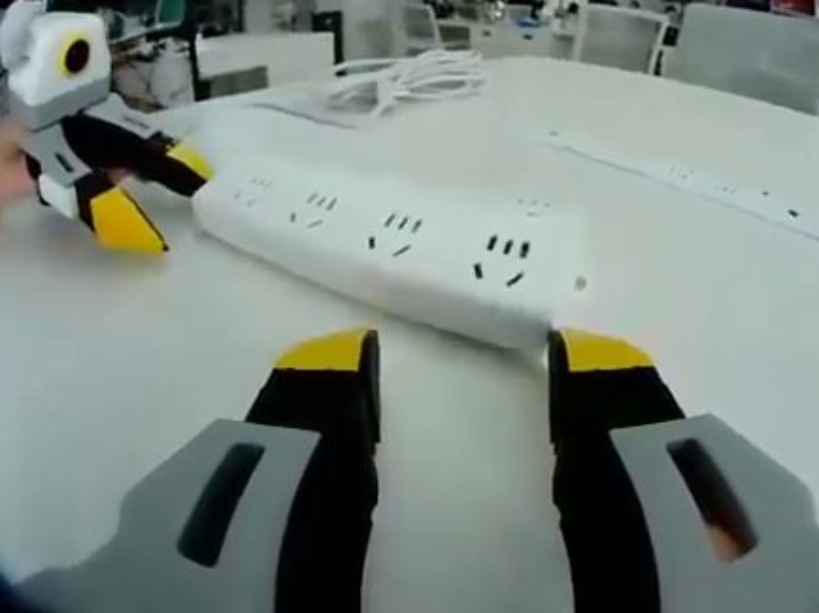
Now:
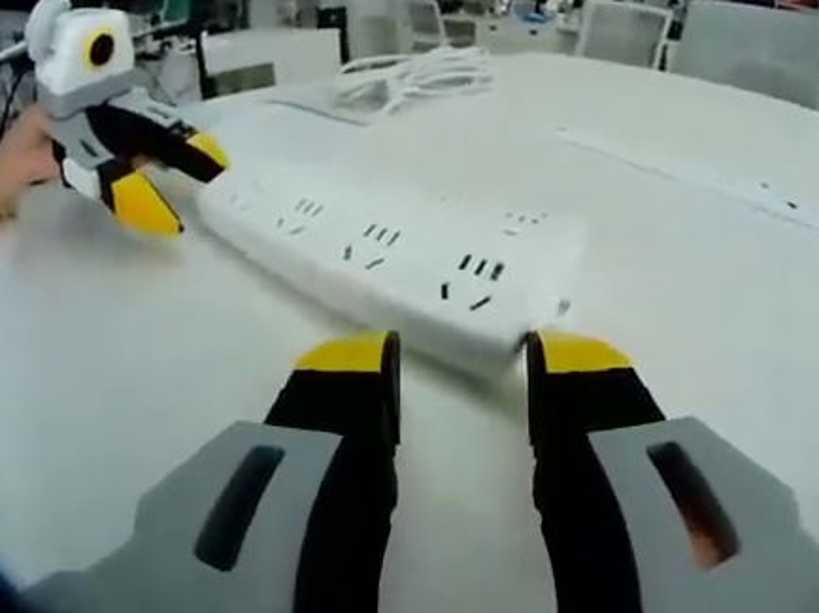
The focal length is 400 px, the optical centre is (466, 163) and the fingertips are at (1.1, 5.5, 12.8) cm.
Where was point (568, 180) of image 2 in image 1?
[563, 186]
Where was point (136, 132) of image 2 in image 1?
[114, 144]
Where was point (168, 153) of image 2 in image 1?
[148, 166]
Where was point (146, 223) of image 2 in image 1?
[127, 240]
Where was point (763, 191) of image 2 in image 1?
[763, 199]
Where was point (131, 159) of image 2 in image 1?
[109, 173]
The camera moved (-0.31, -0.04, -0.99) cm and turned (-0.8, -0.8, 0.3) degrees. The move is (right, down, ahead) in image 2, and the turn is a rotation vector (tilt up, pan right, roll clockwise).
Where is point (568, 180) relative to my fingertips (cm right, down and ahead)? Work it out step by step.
Same point in image 1: (563, 186)
Lens distortion: small
Without the rotation = (563, 186) rotated by (0.8, 0.8, -0.3) degrees = (569, 180)
Shift in x = 569 - 568 = 1 px, too small to triangulate
Depth ≈ 28.0 cm
Right of the camera ≈ 7.3 cm
Down from the camera ≈ 1.2 cm
Offset = (right, down, depth) - fingertips = (7.3, 1.2, 28.0) - (1.1, 5.5, 12.8) = (6.2, -4.3, 15.2) cm
Would the fingertips close on that exact spot? no
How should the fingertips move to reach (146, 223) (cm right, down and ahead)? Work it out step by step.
Same point in image 1: (127, 240)
Lens distortion: too large to triangulate
Depth ≈ 16.7 cm
Right of the camera ≈ -17.7 cm
Down from the camera ≈ 3.3 cm
Offset = (right, down, depth) - fingertips = (-17.7, 3.3, 16.7) - (1.1, 5.5, 12.8) = (-18.8, -2.2, 3.9) cm
Would the fingertips close on that exact spot? no
